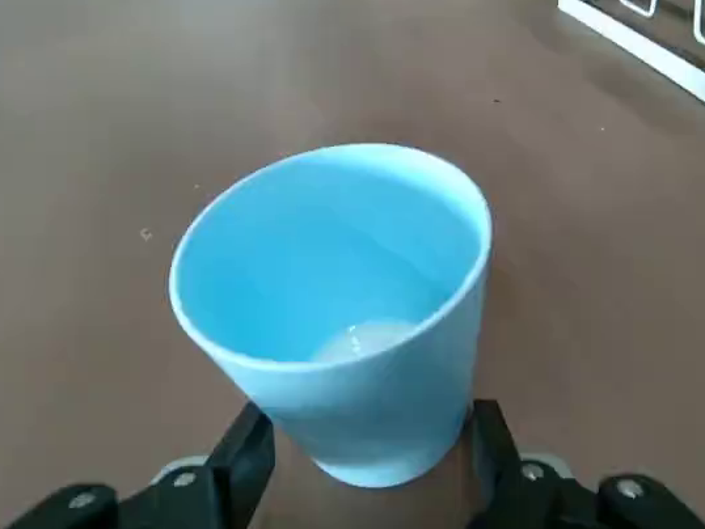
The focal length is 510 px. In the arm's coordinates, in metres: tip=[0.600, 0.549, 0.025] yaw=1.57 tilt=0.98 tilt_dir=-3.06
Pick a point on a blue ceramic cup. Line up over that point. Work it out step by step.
Blue ceramic cup: pixel (328, 278)
Going straight down, the gripper lands at: (384, 441)
Error right in the picture ≈ -0.013 m
Error up in the picture ≈ 0.034 m
Picture right, in the arm's axes = (cos(yaw), sin(yaw)) = (cos(1.57), sin(1.57)) = (0.001, 1.000)
Picture up, in the arm's axes = (-sin(yaw), cos(yaw)) = (-1.000, 0.001)
Move = error right · picture right + error up · picture up = -0.013 · (0.001, 1.000) + 0.034 · (-1.000, 0.001) = (-0.034, -0.013) m
Goal = tip + move = (0.600, 0.549) + (-0.034, -0.013) = (0.566, 0.536) m
Distance to move = √((-0.034)² + (-0.013)²) = 0.036 m
Already lined up (within 0.02 m)? 0.036 ≥ 0.02, so no
